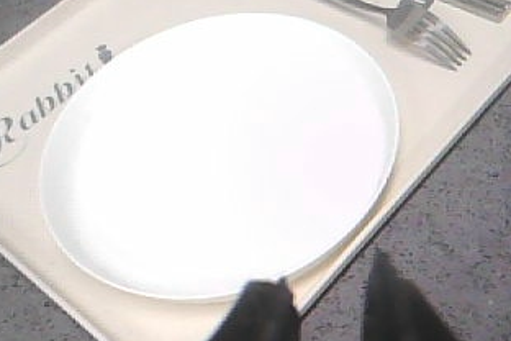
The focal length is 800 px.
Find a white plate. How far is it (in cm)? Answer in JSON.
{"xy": [215, 163], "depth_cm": 41.7}
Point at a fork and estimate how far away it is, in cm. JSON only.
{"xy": [415, 25], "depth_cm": 46.3}
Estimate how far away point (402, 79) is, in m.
0.440
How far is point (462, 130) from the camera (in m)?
0.409
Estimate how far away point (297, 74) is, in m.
0.446
